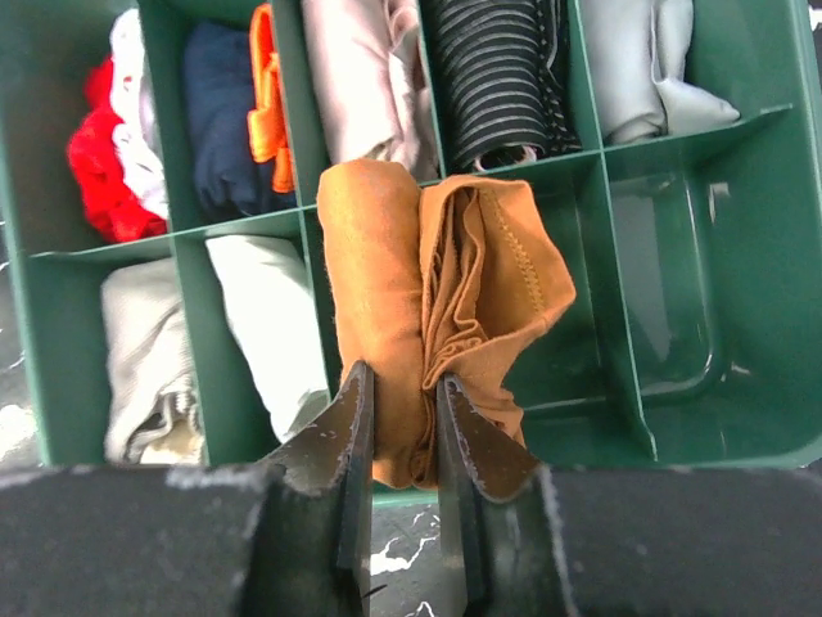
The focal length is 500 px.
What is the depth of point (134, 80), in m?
0.214
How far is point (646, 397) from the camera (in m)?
0.249
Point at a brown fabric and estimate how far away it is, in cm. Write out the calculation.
Position in the image: (450, 277)
Edges: (336, 332), (574, 296)
Size in the image = sqrt((574 - 336)^2 + (332 - 296)^2) = 241 px
Actual size: about 6.8 cm
Distance = focal length * actual size / size in the image = 500 * 6.8 / 241 = 14.1 cm
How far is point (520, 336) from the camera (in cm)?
13.6
